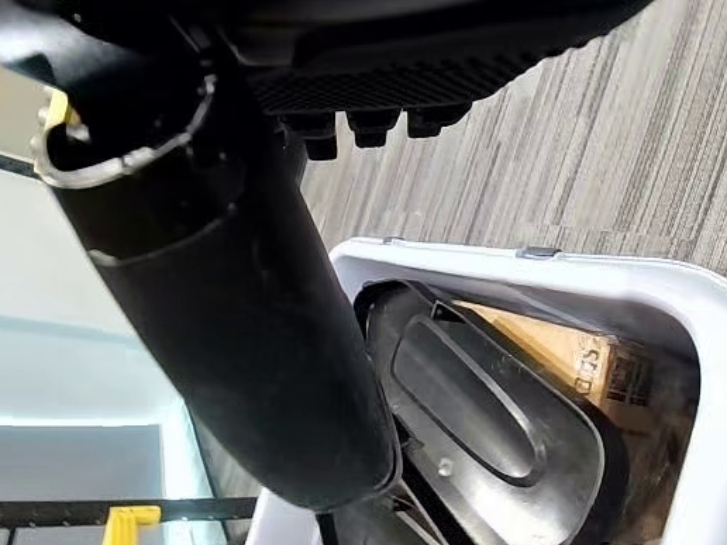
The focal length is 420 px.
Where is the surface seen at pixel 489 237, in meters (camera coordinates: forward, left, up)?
(1.039, -0.299, 0.085)

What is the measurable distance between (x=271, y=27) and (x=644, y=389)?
16.43 inches

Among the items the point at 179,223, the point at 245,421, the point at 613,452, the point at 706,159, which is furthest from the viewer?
the point at 706,159

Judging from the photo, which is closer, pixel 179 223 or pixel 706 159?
pixel 179 223

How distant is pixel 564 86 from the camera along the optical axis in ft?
3.14

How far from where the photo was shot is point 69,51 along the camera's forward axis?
1.95 inches

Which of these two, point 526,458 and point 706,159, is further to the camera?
point 706,159

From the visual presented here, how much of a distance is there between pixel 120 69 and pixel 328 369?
0.06 meters

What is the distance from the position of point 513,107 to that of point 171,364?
115.7 cm

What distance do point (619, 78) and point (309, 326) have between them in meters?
1.00

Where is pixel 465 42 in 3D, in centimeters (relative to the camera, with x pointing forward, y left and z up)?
(5.6, -1.3, 3.0)

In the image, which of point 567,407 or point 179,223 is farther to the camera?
point 567,407

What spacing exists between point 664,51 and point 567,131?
199 mm

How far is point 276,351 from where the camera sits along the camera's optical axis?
0.249 feet

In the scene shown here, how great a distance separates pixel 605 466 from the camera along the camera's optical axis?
332mm

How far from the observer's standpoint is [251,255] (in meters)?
0.07

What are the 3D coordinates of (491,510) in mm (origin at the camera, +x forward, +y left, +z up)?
(378, -108, -203)

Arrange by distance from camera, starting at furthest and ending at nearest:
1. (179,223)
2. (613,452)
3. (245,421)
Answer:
(613,452)
(245,421)
(179,223)

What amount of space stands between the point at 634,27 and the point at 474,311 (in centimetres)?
76.9

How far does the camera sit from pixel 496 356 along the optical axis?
0.41 metres

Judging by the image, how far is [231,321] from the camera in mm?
69

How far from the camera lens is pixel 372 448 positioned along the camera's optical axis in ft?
0.33

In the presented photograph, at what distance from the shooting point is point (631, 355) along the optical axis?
35.9 cm
